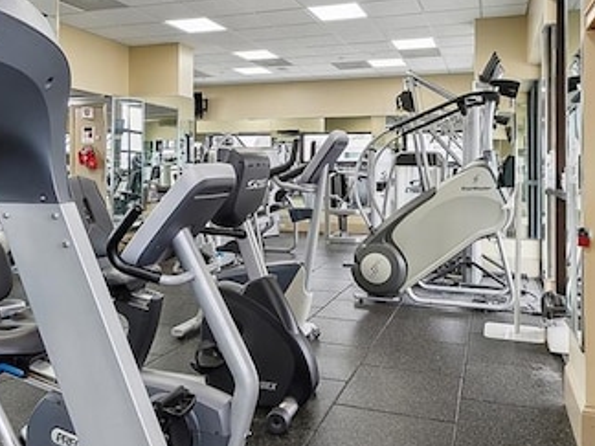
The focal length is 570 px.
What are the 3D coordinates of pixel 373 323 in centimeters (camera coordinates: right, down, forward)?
(60, 78, 451)

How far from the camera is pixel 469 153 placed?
16.7 feet

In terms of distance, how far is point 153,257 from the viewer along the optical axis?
5.76 feet

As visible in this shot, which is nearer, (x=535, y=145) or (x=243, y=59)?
(x=535, y=145)

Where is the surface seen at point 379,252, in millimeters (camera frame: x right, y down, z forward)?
(699, 241, 4868)

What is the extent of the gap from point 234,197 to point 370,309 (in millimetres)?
3038

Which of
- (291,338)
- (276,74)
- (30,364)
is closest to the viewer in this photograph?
(30,364)

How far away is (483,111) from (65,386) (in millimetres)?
4459

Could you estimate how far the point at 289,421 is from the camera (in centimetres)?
266

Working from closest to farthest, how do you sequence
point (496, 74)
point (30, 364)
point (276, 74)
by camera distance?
point (30, 364) < point (496, 74) < point (276, 74)

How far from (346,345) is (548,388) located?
4.32ft

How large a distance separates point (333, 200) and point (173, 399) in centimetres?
760

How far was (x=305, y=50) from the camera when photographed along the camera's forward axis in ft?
29.3

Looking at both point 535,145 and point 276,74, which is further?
point 276,74

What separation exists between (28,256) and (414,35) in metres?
7.88

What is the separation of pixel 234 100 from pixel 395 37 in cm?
507

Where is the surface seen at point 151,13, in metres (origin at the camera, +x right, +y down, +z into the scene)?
(-1.84, -2.65, 7.00)

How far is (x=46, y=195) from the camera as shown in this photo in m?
0.95

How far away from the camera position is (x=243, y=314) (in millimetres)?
2771

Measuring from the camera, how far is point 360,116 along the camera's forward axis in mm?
11557

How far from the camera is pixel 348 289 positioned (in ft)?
19.1

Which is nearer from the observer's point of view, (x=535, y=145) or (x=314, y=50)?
(x=535, y=145)

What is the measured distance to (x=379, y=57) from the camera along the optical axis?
9553 millimetres
